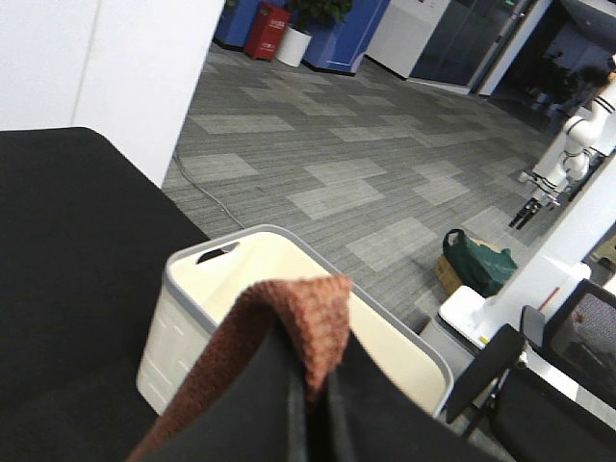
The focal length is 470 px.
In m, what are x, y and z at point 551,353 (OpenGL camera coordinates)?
(0.776, -0.455, -1.521)

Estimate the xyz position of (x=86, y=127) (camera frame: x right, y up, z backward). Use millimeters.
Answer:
(-552, 207, -1201)

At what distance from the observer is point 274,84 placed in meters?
4.59

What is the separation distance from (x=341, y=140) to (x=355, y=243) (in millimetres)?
1560

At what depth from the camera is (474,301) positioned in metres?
2.13

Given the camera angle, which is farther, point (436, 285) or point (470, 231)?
point (470, 231)

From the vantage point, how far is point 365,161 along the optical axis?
12.481 ft

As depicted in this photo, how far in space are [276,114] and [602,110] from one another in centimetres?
264.8

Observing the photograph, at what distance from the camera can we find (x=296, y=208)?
107.76 inches

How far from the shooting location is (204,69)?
161.26 inches

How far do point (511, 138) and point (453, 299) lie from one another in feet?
17.12

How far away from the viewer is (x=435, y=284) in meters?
2.65

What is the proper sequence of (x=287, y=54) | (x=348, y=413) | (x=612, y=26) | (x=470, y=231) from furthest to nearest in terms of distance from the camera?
(x=612, y=26), (x=287, y=54), (x=470, y=231), (x=348, y=413)

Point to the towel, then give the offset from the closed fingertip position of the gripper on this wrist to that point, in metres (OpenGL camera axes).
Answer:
[303, 308], offset (0.000, 0.013, 0.028)

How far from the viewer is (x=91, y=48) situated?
1102mm

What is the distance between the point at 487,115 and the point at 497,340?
642.9 centimetres

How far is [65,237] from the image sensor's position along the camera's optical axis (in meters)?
0.85

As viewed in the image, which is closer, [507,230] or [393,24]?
[507,230]
